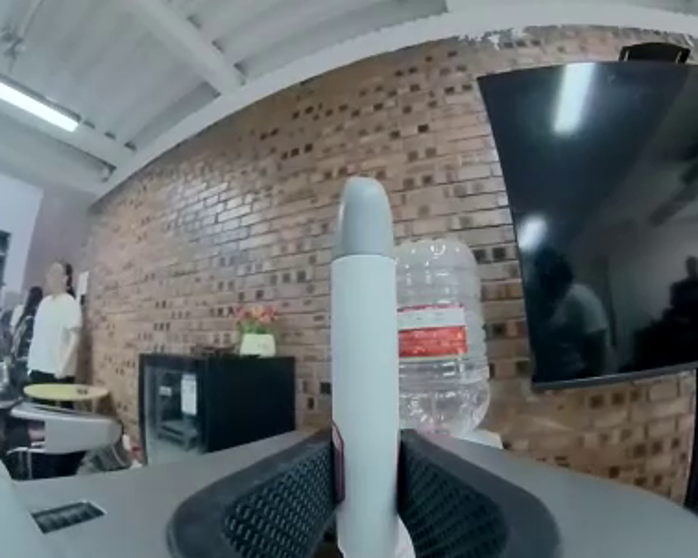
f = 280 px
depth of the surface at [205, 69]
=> 154.1 cm
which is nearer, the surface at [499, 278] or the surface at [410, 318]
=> the surface at [410, 318]
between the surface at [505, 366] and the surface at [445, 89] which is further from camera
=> the surface at [445, 89]
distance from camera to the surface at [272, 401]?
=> 89.6 cm
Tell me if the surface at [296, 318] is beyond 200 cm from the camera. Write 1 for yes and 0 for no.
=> 0
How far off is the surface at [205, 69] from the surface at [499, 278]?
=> 215.0 cm
